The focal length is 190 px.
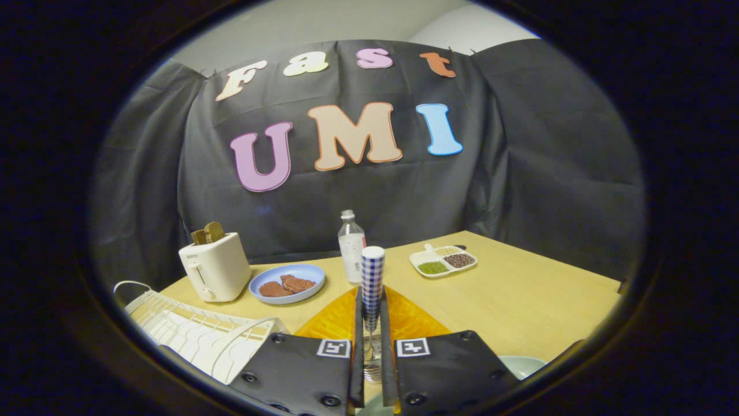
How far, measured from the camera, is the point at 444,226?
79.6 cm

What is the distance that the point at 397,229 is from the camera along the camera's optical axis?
31.55 inches

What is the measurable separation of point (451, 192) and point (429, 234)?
24.1 centimetres

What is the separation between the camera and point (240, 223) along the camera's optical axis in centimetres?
68.6

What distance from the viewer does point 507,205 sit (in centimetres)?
82.8

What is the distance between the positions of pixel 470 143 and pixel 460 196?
1.045ft

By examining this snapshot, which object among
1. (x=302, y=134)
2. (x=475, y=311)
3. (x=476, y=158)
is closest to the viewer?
(x=475, y=311)

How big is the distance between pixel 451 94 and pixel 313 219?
1017 millimetres

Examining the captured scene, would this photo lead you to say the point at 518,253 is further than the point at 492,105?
No

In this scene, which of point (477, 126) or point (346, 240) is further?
point (477, 126)

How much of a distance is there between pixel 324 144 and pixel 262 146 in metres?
0.275

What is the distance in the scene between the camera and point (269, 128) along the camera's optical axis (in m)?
0.639

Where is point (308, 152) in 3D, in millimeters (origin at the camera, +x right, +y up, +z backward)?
(-266, 296, -694)

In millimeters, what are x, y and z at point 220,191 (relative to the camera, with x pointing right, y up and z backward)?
(-684, 125, -634)

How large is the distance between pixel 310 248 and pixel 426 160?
0.675 m

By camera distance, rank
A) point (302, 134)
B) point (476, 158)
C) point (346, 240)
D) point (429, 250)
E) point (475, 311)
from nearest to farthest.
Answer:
1. point (475, 311)
2. point (346, 240)
3. point (429, 250)
4. point (302, 134)
5. point (476, 158)

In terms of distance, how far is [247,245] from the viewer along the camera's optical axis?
0.712 meters

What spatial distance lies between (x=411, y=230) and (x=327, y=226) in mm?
360

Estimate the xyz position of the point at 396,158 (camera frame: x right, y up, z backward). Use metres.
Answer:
(0.095, 0.280, -0.760)

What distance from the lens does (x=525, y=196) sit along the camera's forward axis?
728 millimetres

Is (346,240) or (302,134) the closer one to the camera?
(346,240)

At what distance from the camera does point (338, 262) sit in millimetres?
590

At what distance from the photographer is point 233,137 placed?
0.604m
